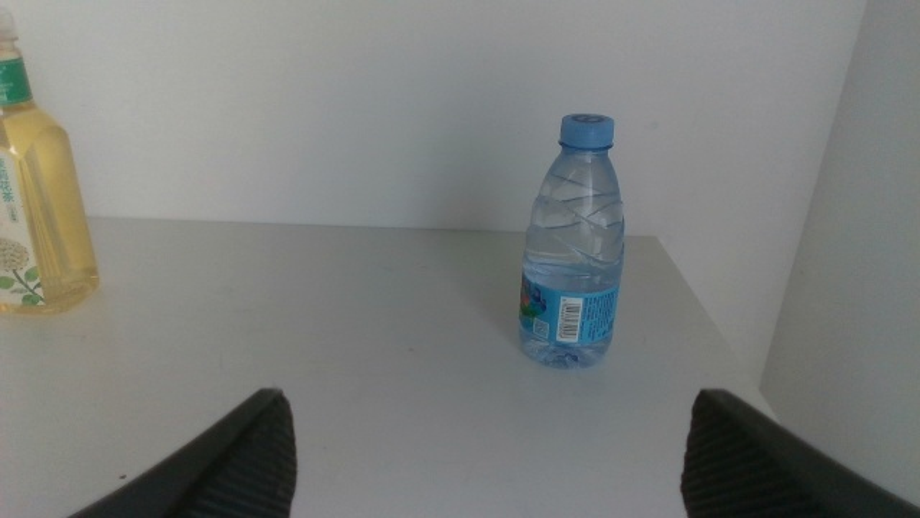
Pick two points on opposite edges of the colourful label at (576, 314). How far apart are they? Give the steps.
Physical size ~ 6.1 cm
Edge pixels: (521, 307), (612, 319)
Size in pixels = sqrt((612 - 521)**2 + (319 - 307)**2) = 92 px
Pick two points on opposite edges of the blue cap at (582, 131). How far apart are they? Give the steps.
Physical size ~ 3.0 cm
Edge pixels: (561, 131), (613, 131)
Size in pixels = 613 - 561 = 52 px
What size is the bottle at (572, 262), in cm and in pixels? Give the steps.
Physical size ~ 16.8 cm
Edge pixels: (564, 368), (584, 114)
Size in pixels = sqrt((584 - 564)**2 + (368 - 114)**2) = 255 px
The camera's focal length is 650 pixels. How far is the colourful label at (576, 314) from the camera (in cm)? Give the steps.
Depth = focal length * physical size / size in pixels = 650 * 6.1 / 92 = 43.1 cm
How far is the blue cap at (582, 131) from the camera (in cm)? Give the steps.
Depth = focal length * physical size / size in pixels = 650 * 3.0 / 52 = 37.5 cm
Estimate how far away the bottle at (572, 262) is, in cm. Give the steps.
Depth = focal length * physical size / size in pixels = 650 * 16.8 / 255 = 42.8 cm
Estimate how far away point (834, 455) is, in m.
0.604
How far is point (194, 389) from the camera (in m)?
0.413
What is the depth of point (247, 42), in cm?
57.5
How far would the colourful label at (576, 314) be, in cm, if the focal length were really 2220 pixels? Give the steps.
Depth = focal length * physical size / size in pixels = 2220 * 6.1 / 92 = 147.2 cm
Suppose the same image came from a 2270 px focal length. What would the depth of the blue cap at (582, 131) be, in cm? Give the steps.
Depth = focal length * physical size / size in pixels = 2270 * 3.0 / 52 = 131.0 cm
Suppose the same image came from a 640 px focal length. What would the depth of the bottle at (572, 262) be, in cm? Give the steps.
Depth = focal length * physical size / size in pixels = 640 * 16.8 / 255 = 42.2 cm
